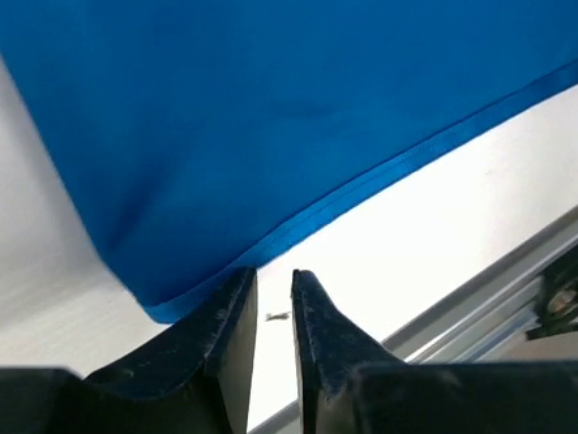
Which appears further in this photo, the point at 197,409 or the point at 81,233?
the point at 81,233

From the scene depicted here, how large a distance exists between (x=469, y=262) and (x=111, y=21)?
22.3cm

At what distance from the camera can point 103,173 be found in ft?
0.422

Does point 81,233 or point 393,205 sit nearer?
point 81,233

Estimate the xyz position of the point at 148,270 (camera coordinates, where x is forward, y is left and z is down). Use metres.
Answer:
(0.153, 0.042, 0.016)

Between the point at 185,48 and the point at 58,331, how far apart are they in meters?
0.092

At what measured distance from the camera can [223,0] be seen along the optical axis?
0.121 m

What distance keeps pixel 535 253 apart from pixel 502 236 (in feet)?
0.184

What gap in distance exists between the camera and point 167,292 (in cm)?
16.2

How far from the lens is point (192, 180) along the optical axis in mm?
145

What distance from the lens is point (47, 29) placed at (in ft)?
0.342

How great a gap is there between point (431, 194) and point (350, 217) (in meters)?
0.044

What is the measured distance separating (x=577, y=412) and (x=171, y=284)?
14.2 centimetres

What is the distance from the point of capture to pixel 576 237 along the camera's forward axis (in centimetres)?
33.9

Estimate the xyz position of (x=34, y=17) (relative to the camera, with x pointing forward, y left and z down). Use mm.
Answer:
(102, 51, -40)

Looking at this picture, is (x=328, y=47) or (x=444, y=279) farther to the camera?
(x=444, y=279)

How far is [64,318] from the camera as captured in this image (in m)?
0.151

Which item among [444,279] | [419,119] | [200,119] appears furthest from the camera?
[444,279]

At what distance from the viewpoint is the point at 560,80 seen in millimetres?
215

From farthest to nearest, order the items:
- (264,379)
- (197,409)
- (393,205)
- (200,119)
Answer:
1. (264,379)
2. (393,205)
3. (200,119)
4. (197,409)

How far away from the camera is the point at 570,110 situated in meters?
0.241

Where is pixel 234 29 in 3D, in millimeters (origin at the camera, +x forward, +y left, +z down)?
(126, 13, -46)

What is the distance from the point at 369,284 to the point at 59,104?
0.158 metres
